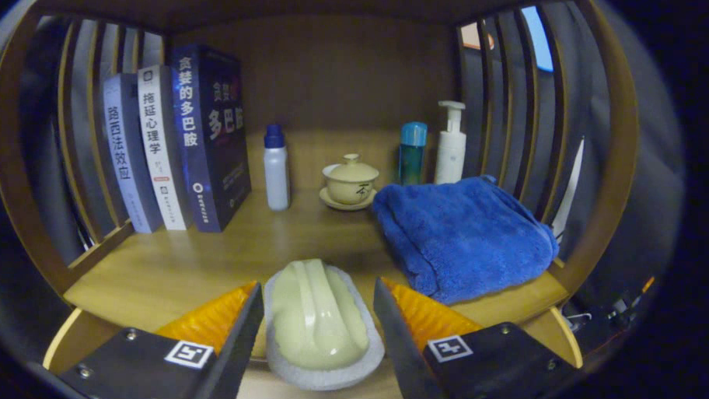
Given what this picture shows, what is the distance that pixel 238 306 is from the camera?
0.107 metres

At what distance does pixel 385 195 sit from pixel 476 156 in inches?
8.41

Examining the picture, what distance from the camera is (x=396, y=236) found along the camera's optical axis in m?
0.250

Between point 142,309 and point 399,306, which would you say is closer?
point 399,306

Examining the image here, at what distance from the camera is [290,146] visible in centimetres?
41.4

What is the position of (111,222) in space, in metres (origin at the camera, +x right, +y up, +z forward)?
(-0.319, -0.040, 0.221)

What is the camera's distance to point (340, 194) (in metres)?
0.348

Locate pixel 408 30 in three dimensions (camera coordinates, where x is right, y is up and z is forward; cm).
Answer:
(11.1, 33.9, 35.0)

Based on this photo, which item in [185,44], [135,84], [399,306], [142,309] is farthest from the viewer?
[185,44]

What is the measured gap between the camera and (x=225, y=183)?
0.313 metres

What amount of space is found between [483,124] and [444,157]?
0.302ft

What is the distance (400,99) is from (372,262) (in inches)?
12.48

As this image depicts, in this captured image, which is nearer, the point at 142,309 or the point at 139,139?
the point at 142,309

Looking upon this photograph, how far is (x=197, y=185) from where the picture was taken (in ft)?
0.859

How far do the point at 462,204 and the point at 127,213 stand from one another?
1.439 ft

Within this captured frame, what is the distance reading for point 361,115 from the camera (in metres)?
0.410

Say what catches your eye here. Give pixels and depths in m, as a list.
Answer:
- wooden tabletop [180,266]: 0.220 m
- blue cap [274,138]: 0.322 m
- saucer [347,207]: 0.354 m
- slatted side wall [515,103]: 0.266 m

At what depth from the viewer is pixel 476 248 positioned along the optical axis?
7.80 inches
